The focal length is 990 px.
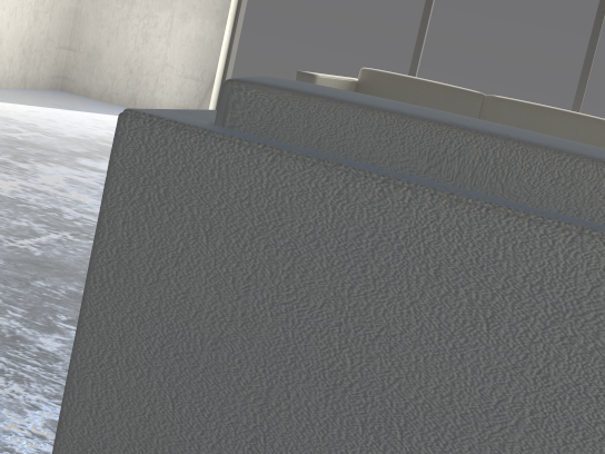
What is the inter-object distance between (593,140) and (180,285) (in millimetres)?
3407

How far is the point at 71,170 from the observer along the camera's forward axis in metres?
3.98

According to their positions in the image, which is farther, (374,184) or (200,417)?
(200,417)

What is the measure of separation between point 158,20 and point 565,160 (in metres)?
6.02

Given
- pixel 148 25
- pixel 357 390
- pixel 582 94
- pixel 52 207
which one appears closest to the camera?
pixel 357 390

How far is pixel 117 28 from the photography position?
6.82 metres

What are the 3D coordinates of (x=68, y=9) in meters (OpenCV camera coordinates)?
(-1.67, -1.55, 6.85)

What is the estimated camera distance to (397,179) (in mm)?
978

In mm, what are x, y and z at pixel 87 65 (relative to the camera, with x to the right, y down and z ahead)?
(-1541, -1158, 6932)

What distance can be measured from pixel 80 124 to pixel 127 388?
15.0 feet

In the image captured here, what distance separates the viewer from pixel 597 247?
0.92 meters

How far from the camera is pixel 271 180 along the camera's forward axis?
40.0 inches

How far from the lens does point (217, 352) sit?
41.5 inches

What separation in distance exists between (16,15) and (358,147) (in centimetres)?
575

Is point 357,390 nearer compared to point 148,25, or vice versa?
point 357,390

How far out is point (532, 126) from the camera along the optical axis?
4236mm

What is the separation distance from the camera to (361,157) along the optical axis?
105 cm

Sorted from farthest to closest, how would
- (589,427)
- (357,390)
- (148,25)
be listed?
(148,25)
(357,390)
(589,427)

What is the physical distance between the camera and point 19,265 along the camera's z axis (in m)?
2.50

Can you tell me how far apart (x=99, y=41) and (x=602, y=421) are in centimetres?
637

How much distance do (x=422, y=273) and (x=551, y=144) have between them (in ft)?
0.62

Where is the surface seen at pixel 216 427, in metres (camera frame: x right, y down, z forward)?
(-0.09, 0.21, 1.06)

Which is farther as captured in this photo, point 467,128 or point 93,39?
point 93,39
